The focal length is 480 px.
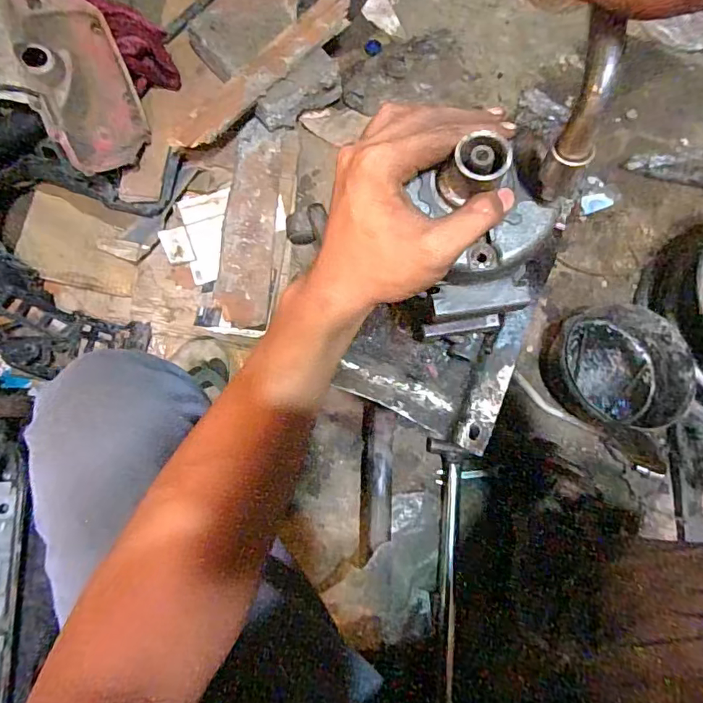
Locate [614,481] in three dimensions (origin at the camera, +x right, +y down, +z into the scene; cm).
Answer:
(40.1, 19.4, 79.8)

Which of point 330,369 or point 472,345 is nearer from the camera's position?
point 330,369

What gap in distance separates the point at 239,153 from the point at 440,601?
2.561ft

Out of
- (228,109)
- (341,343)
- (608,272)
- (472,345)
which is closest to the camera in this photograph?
(341,343)

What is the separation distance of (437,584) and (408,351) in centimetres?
46.9

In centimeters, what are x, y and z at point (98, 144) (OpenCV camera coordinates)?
(-43.9, -35.9, 77.6)

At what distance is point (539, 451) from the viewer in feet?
2.484

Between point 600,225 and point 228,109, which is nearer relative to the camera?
point 228,109

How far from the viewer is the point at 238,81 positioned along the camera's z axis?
77.6cm

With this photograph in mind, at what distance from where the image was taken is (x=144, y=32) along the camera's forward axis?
762 mm

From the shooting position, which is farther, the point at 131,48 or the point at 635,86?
the point at 635,86

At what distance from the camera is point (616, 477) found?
2.618ft

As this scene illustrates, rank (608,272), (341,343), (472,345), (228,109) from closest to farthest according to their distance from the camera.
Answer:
(341,343)
(472,345)
(228,109)
(608,272)

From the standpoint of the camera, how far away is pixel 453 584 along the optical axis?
29.00 inches

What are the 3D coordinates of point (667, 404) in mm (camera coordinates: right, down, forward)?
(483, 76, 793)

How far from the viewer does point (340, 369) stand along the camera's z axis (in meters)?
0.409

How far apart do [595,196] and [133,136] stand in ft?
2.726

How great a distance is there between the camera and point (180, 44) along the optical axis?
2.721 feet

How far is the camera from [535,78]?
0.919 meters

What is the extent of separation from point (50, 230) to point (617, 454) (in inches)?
38.18

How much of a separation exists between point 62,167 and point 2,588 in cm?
61.6

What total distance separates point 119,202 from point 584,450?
34.58 inches

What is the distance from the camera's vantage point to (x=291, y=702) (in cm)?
39.2
